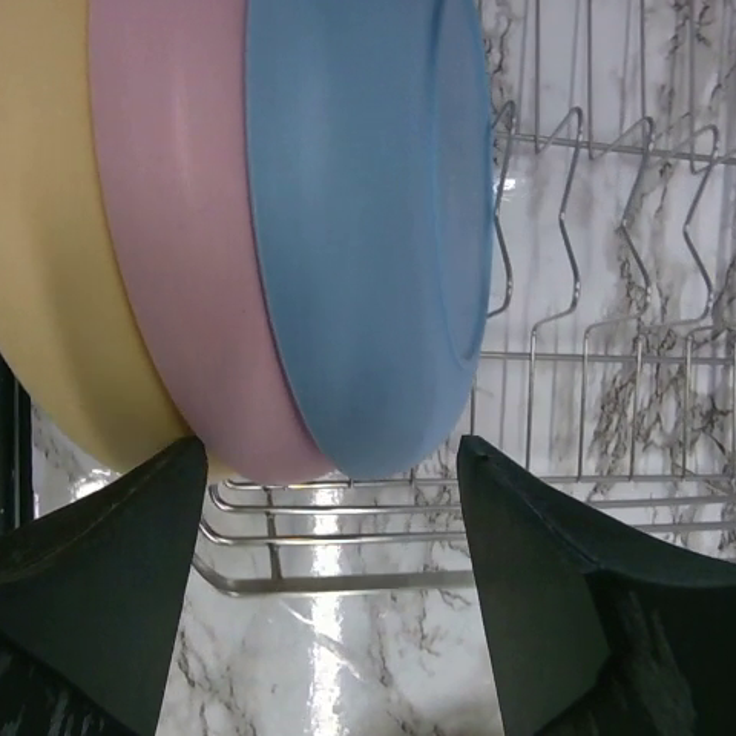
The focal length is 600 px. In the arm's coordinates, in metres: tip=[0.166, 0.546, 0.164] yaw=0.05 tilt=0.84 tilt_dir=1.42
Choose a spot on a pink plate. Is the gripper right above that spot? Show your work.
Pink plate: pixel (167, 57)
Going straight down, the gripper lands at: (274, 395)
Error right in the image ≈ -0.033 m
Error up in the image ≈ 0.074 m
Image right, in the arm's axes = (cos(yaw), sin(yaw)) = (cos(0.05), sin(0.05)) = (0.999, 0.050)
Image up, in the arm's axes = (-sin(yaw), cos(yaw)) = (-0.050, 0.999)
Move = error right * image right + error up * image up = -0.033 * (0.999, 0.050) + 0.074 * (-0.050, 0.999) = (-0.037, 0.072) m
New position = tip + move = (0.166, 0.546) + (-0.037, 0.072) = (0.129, 0.618) m
Length of the move = sqrt((-0.037)^2 + 0.072^2) = 0.081 m
Lined up (within 0.02 m)? 0.081 >= 0.02, so no
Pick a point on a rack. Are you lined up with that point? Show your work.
Rack: pixel (634, 307)
Going straight down, the gripper lands at: (274, 395)
Error right in the image ≈ 0.199 m
Error up in the image ≈ 0.043 m
Image right, in the arm's axes = (cos(yaw), sin(yaw)) = (cos(0.05), sin(0.05)) = (0.999, 0.050)
Image up, in the arm's axes = (-sin(yaw), cos(yaw)) = (-0.050, 0.999)
Move = error right * image right + error up * image up = 0.199 * (0.999, 0.050) + 0.043 * (-0.050, 0.999) = (0.197, 0.053) m
New position = tip + move = (0.166, 0.546) + (0.197, 0.053) = (0.363, 0.599) m
Length of the move = sqrt(0.197^2 + 0.053^2) = 0.204 m
Lined up (within 0.02 m)? 0.204 >= 0.02, so no
